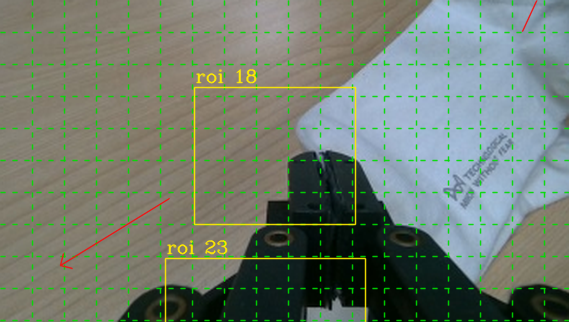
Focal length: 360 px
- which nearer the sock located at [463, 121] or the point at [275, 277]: point at [275, 277]
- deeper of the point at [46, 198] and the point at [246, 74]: point at [246, 74]
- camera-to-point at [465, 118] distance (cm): 15.9
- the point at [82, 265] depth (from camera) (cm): 15.1
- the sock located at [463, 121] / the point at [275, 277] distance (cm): 13.2
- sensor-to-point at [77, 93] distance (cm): 20.6
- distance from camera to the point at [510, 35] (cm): 15.8
